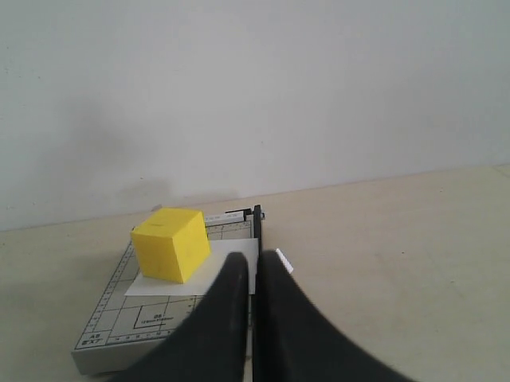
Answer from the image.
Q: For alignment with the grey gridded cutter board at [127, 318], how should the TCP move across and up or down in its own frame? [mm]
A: Go 127 millimetres left and 211 millimetres down.
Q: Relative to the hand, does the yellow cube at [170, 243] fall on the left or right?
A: For the yellow cube at [170, 243], it's left.
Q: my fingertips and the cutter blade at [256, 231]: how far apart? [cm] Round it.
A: That's about 41 centimetres.
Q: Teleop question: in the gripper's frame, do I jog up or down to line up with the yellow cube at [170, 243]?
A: You'd move down.
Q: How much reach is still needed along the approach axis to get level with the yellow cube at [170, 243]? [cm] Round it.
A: Something like 27 centimetres.
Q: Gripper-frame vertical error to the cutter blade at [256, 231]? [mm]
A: It's 183 millimetres down in the gripper's frame.
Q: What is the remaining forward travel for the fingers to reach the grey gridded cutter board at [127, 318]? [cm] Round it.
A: 23 centimetres or so.
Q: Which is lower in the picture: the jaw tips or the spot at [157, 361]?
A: The spot at [157, 361] is lower in the picture.
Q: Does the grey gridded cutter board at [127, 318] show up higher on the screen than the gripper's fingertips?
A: No.
